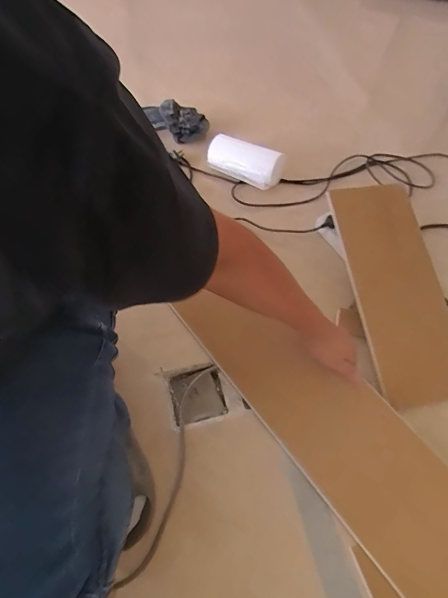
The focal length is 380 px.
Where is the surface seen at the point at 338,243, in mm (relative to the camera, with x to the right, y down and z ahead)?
(261, -126, 864)

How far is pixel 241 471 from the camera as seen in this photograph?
0.647 metres

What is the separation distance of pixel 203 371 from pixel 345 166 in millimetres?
729

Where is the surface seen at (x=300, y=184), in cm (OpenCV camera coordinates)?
(20.2, -30.2, 100.0)

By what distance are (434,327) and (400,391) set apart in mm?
158

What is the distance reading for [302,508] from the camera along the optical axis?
0.613 m

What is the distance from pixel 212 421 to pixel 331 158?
3.421 feet

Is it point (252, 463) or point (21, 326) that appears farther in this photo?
point (252, 463)

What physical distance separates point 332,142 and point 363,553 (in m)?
1.198

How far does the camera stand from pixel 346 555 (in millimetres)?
578

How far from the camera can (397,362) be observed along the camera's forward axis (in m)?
0.834

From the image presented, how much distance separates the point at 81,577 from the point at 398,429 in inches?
21.49

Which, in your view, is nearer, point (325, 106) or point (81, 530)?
point (81, 530)

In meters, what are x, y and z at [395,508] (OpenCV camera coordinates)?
(0.287, 0.350, 0.634)

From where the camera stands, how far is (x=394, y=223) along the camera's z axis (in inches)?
33.44

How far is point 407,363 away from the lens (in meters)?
0.823

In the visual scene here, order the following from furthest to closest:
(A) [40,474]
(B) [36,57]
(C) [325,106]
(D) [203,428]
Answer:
(C) [325,106] > (D) [203,428] > (A) [40,474] > (B) [36,57]

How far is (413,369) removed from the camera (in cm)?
81.5

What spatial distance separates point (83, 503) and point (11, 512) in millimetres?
52

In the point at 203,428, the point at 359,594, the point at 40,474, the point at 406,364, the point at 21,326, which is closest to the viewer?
the point at 21,326

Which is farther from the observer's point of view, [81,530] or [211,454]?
[211,454]

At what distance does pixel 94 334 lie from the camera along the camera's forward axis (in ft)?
1.436

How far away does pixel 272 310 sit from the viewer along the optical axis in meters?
0.511
